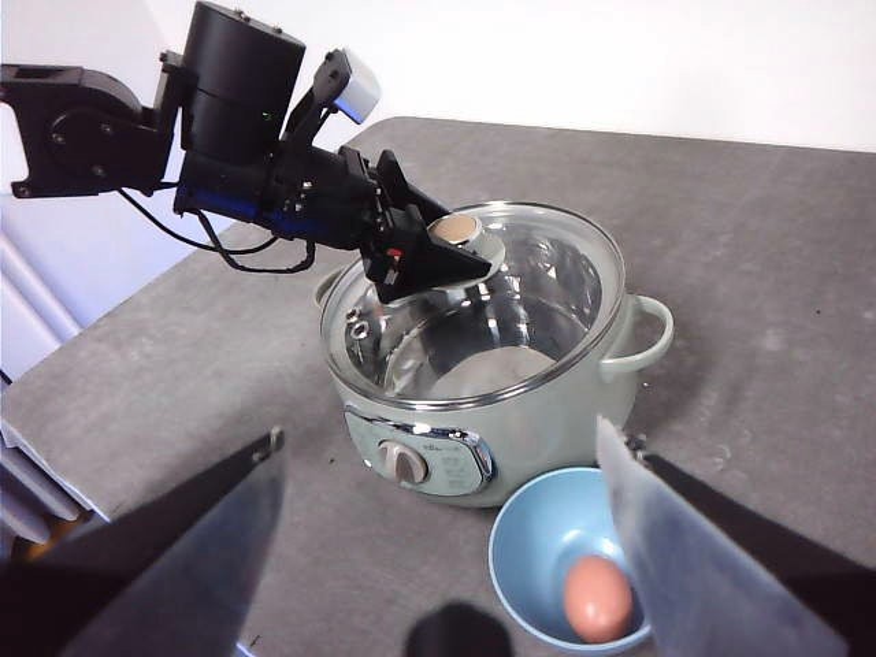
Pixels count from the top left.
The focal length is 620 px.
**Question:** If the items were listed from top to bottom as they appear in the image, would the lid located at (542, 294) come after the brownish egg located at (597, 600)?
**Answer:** No.

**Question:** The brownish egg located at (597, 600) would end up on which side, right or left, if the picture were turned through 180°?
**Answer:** Left.

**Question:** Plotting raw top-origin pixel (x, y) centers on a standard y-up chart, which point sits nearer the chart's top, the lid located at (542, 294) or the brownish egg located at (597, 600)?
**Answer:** The brownish egg.

